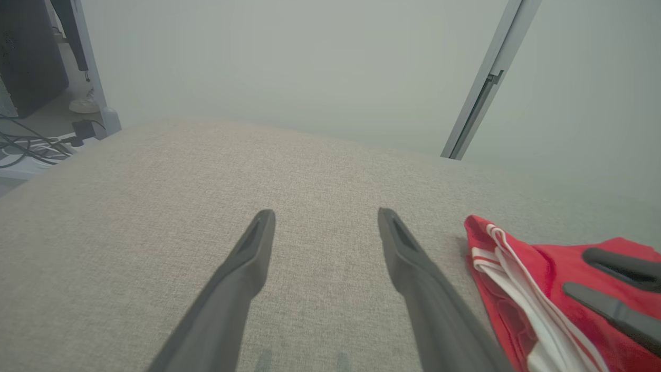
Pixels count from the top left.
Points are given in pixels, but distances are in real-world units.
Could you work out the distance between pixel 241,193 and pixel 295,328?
roughly 5.9 inches
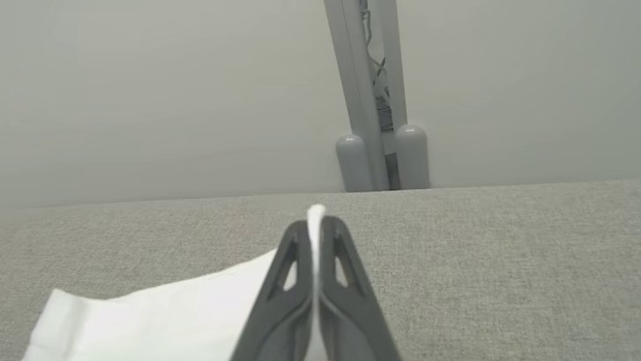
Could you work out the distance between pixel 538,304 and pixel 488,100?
roughly 13.0 inches
